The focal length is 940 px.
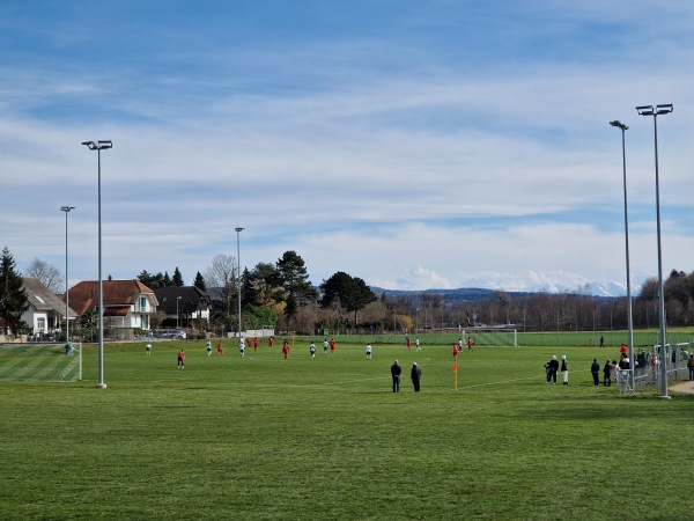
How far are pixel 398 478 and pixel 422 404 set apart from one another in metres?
15.9

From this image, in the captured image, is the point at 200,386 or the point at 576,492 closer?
the point at 576,492

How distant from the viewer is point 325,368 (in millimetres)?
58750

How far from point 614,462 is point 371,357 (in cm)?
5900

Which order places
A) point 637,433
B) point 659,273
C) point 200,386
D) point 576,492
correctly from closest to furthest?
point 576,492
point 637,433
point 659,273
point 200,386

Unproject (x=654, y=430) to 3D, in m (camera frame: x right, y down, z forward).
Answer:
(7.75, 4.28, 23.64)

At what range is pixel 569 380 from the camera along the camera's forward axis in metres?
48.4

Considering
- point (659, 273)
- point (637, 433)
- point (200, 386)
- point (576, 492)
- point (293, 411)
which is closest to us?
point (576, 492)

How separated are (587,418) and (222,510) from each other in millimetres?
15647

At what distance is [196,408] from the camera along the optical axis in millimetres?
30531

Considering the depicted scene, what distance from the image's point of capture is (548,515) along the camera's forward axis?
13.0m

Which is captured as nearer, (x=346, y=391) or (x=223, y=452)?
(x=223, y=452)

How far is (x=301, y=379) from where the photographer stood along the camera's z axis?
48.6 meters

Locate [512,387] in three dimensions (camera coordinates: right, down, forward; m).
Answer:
(7.43, 5.67, 41.91)

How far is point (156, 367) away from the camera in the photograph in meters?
61.3

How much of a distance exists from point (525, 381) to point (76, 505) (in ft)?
115

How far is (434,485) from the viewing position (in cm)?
1552

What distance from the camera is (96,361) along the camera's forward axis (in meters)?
67.6

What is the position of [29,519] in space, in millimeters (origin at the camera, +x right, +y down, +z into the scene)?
(-4423, 3601, 13047)

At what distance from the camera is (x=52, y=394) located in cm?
3781

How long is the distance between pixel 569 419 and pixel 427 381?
21068mm

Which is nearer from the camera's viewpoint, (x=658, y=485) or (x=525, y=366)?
(x=658, y=485)

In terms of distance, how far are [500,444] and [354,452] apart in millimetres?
3440
